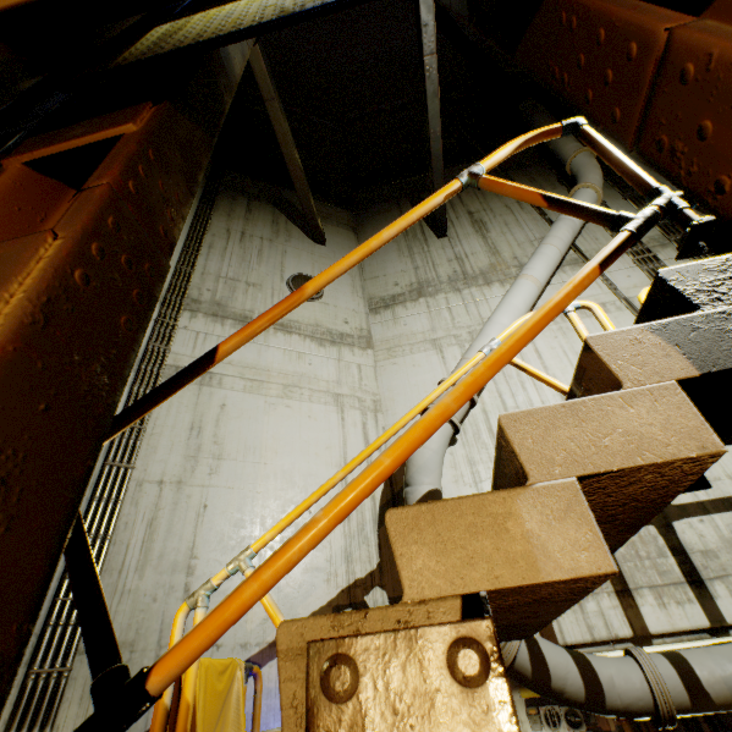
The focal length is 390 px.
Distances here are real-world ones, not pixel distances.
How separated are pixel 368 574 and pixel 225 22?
5.68 metres

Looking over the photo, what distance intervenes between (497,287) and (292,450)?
5626mm

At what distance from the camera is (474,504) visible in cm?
111

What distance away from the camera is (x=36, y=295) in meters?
0.66

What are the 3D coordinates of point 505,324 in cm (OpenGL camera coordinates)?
(224, 68, -629)

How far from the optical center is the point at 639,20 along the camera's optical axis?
33.1 inches

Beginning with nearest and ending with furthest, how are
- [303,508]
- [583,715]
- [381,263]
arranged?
[303,508] < [381,263] < [583,715]

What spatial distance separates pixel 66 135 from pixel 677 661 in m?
6.25

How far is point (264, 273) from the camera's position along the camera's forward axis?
328 inches

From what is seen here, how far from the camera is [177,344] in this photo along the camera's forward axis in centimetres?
638

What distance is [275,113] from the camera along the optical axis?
7.52 m

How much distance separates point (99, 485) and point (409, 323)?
19.9 ft

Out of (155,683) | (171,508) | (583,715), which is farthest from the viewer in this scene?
(583,715)

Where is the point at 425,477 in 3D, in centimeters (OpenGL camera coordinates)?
(77, -143, -509)

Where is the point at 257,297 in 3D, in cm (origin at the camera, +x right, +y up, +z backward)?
(-218, 138, -778)

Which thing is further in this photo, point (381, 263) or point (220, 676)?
point (381, 263)

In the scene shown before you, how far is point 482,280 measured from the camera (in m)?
8.80

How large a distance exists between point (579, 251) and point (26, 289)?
32.0ft

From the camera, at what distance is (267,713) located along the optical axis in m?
4.08

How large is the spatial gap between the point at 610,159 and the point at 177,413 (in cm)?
568

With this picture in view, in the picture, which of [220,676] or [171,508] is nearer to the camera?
[220,676]

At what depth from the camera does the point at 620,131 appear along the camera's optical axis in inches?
38.7

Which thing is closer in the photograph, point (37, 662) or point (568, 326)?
point (37, 662)
